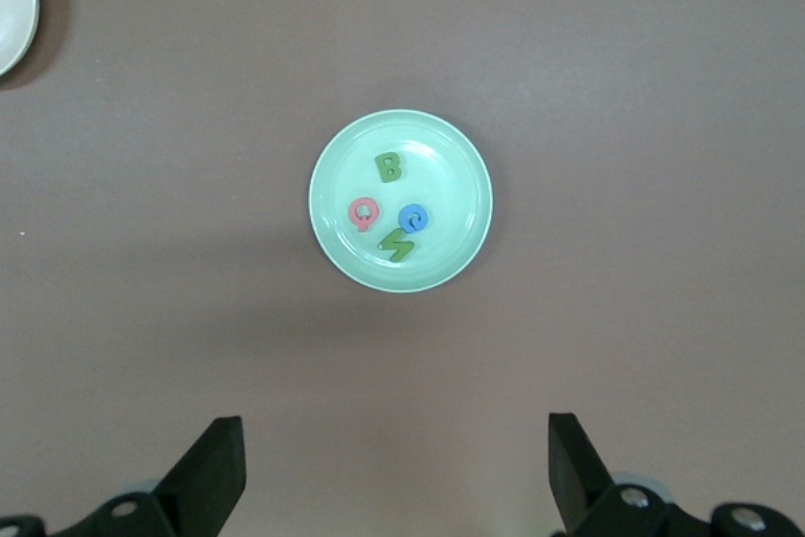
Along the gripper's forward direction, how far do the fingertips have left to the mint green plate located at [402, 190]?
about 424 millimetres
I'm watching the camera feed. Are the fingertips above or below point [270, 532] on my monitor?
above
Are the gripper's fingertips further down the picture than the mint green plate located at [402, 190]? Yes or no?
yes
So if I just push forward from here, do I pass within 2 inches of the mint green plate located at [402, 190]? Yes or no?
no
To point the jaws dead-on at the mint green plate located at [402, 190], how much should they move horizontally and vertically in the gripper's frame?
left by 16 millimetres and up by 62 millimetres
